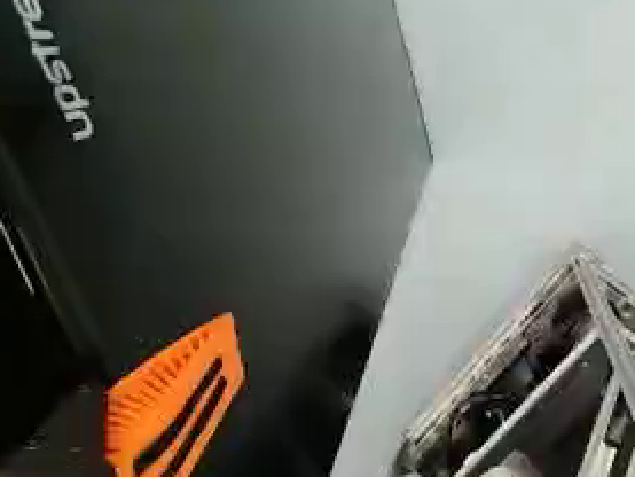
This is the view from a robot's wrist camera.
At what distance from the camera does pixel (551, 308) appear, in centimeters? A rough figure will do.
85cm
Is it the case that pixel (445, 420) lies farther from the camera than pixel (581, 97)? Return a boolean.
true
How far away from the viewer does pixel (581, 108) sit, in centimeters? A rough figure will do.
80cm
Pixel (622, 237) — depth, in centimeters? A rough figure will do.
85cm
For my depth test, please say which of pixel (484, 24) and pixel (452, 283) is the farther object.
pixel (452, 283)
